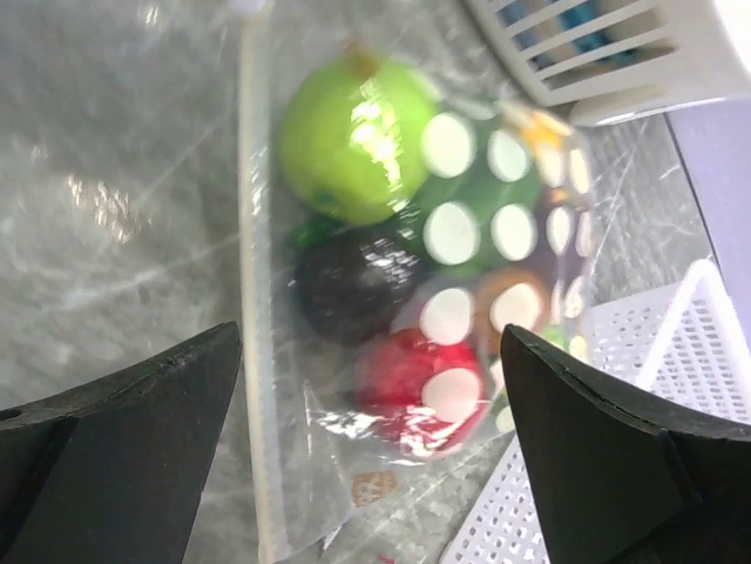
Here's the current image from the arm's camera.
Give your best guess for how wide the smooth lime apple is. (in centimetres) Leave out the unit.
6.7

